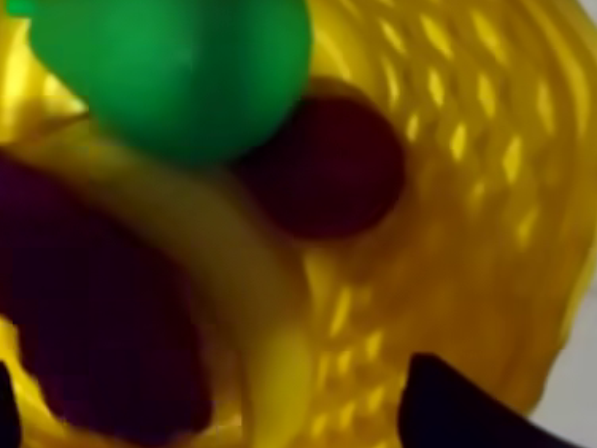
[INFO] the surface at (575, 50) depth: 114 mm
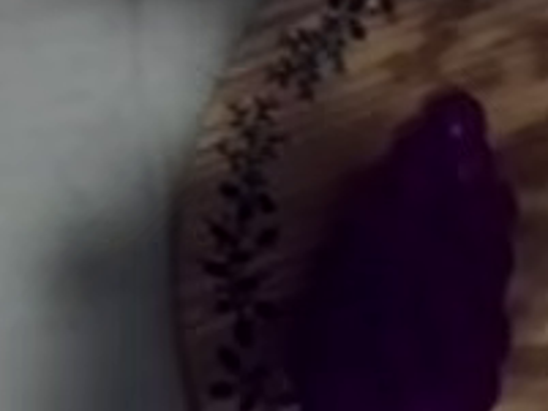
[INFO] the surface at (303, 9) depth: 333 mm
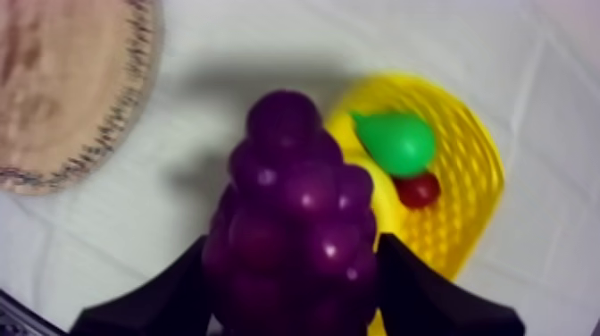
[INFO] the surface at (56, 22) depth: 287 mm
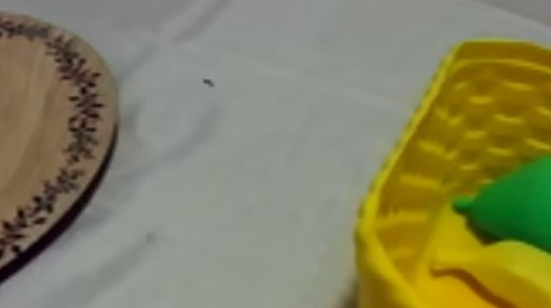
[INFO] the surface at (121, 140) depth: 406 mm
